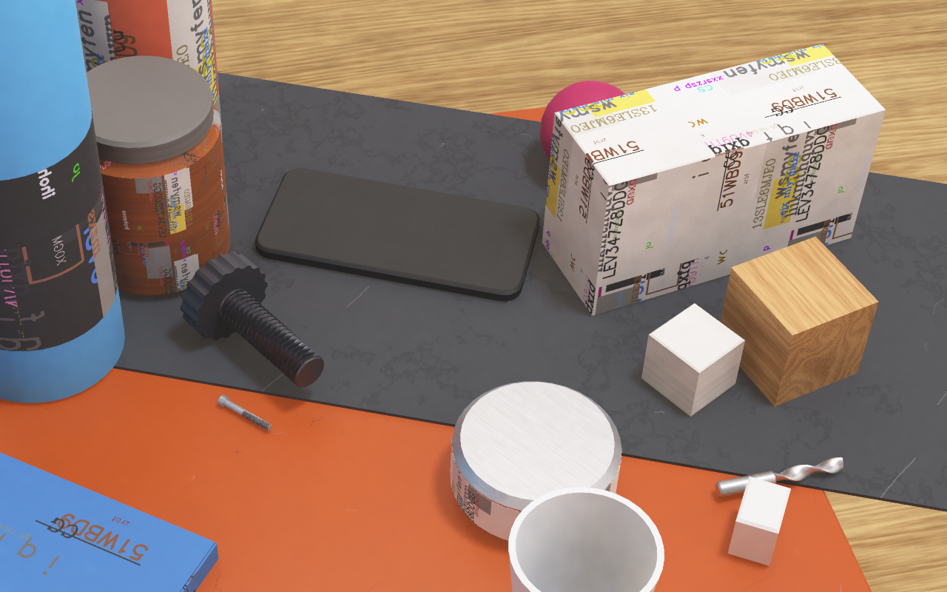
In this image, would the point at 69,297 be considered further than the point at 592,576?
Yes

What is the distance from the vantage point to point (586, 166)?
2.990 feet

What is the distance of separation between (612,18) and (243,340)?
4.651ft

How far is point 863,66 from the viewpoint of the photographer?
2.212 meters

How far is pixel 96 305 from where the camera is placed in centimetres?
87.8

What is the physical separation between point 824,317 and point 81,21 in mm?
434

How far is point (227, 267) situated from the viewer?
91.0 cm

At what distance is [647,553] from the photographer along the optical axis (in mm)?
752

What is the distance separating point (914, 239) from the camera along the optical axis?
1017 mm

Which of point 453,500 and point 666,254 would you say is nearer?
point 453,500

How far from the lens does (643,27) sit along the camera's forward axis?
225.2 centimetres

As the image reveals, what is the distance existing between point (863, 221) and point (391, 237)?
0.285 meters

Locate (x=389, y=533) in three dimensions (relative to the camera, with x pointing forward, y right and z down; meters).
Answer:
(0.850, -0.042, 0.119)

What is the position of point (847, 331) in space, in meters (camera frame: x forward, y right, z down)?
(0.903, 0.198, 0.019)

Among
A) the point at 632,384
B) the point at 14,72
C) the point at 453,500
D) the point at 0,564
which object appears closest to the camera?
the point at 14,72

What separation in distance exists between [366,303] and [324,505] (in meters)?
0.142

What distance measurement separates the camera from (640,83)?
216.8cm
